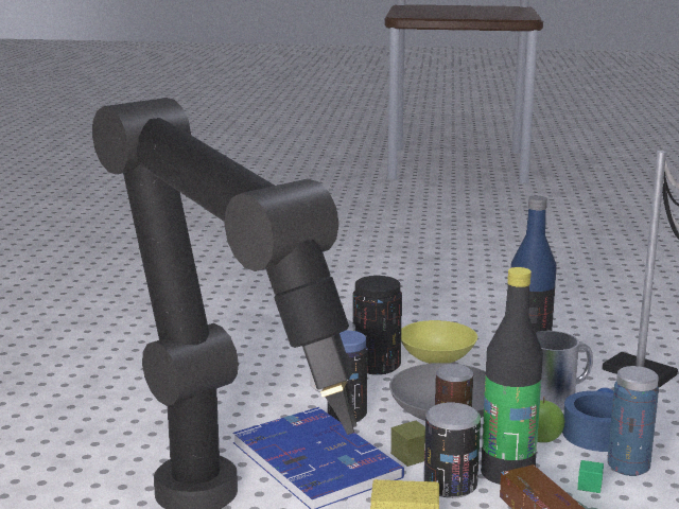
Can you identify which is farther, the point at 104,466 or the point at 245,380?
the point at 245,380

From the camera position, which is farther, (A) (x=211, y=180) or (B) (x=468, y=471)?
(B) (x=468, y=471)

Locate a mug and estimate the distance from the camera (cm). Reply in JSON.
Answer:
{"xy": [561, 365], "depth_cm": 163.4}

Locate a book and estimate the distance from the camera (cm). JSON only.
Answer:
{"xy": [316, 457], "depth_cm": 148.5}

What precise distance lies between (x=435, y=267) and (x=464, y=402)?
2.806 feet

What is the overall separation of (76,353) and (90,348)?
0.099 feet

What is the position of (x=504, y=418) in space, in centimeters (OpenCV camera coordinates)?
(22.3, 22.1, 141.6)

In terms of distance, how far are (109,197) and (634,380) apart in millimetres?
1785

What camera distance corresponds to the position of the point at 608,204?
2.803 meters

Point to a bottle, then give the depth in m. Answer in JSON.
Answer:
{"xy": [511, 385], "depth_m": 1.398}

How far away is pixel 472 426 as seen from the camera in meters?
1.386

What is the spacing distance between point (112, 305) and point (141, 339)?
0.627 ft

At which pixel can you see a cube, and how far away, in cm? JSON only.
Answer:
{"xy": [590, 476], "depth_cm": 142.2}

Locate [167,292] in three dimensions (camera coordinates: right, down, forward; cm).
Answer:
(-21.6, 4.7, 132.4)

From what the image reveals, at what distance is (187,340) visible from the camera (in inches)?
52.40

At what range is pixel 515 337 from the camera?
54.70 inches

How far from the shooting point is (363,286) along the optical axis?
1752mm

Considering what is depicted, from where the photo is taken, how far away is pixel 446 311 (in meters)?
2.065

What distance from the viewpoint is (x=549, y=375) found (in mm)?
1641

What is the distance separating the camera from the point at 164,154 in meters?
1.246

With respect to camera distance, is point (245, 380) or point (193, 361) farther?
point (245, 380)
